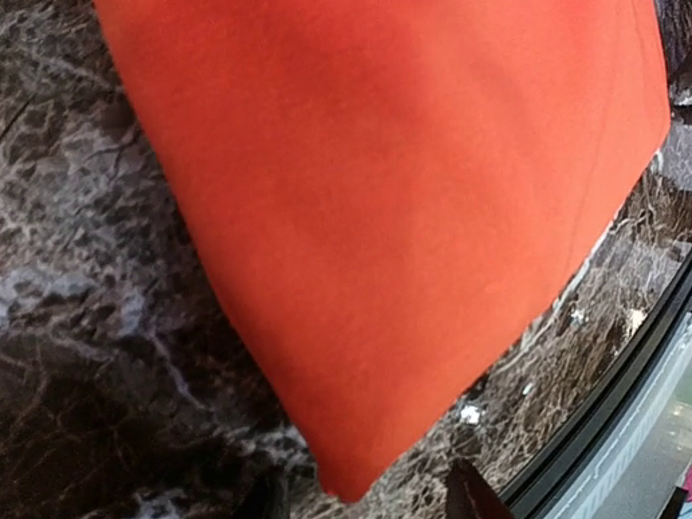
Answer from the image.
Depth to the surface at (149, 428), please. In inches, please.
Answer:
about 3.1in
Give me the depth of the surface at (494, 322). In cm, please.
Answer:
about 7.7cm
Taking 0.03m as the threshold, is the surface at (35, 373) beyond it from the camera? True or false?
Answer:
true
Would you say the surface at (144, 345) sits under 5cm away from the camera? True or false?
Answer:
false
